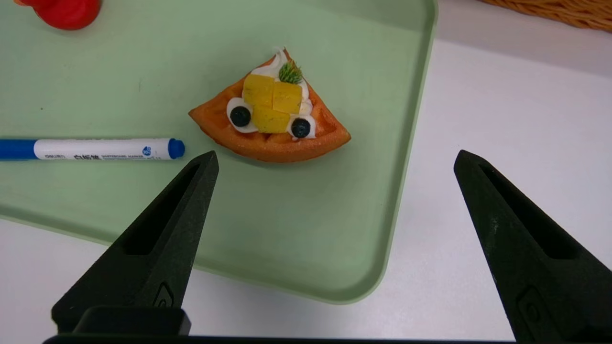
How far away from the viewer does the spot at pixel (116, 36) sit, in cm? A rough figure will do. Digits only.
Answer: 25
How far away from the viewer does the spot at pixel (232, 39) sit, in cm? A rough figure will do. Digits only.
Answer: 25
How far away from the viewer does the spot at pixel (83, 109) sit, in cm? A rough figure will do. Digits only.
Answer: 24
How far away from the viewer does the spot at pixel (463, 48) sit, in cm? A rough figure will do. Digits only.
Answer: 26
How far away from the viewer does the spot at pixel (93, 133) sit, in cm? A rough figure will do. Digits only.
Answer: 24
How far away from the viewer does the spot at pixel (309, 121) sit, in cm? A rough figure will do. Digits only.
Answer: 20
